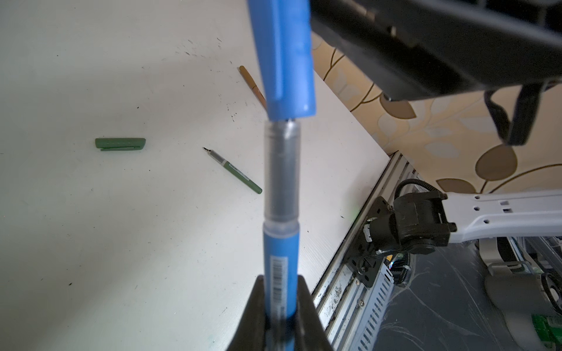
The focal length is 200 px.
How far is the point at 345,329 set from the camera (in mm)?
322

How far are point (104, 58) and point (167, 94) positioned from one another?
4.29 inches

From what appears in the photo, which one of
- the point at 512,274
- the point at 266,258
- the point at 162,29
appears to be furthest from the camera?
the point at 512,274

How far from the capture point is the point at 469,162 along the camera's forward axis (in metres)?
0.52

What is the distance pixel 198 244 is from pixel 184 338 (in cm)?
10.3

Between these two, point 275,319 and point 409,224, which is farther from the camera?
point 409,224

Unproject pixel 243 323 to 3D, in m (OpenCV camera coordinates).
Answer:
(-0.012, 0.046, 0.065)

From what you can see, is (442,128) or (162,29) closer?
(162,29)

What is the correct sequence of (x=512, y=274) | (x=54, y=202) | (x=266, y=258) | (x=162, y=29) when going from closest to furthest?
1. (x=266, y=258)
2. (x=54, y=202)
3. (x=162, y=29)
4. (x=512, y=274)

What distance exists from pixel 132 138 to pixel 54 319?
0.697 feet

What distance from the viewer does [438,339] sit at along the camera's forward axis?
0.39m

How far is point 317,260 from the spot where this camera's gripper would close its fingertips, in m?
0.28

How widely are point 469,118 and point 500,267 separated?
0.38 metres

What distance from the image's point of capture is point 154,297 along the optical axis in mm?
242

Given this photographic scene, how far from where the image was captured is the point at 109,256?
239mm

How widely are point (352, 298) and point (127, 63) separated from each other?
0.56 m

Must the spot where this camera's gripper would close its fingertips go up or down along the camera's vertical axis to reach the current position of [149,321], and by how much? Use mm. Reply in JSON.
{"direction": "down", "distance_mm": 112}

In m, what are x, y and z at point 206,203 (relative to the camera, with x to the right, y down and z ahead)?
(-0.118, 0.043, 0.311)

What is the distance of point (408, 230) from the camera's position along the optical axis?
316 mm

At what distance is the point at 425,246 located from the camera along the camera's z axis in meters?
0.30

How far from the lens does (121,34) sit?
1.200ft

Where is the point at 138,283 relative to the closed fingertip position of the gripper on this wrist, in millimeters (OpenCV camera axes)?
(-175, 74, 147)

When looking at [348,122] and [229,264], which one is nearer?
[229,264]

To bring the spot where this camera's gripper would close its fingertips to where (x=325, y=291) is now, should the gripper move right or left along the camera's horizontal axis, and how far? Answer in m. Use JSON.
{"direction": "right", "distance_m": 0.077}

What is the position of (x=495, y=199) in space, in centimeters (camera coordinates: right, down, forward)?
(31.0, 3.3, 28.1)

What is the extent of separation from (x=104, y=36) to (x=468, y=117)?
793mm

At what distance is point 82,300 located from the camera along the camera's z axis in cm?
21.6
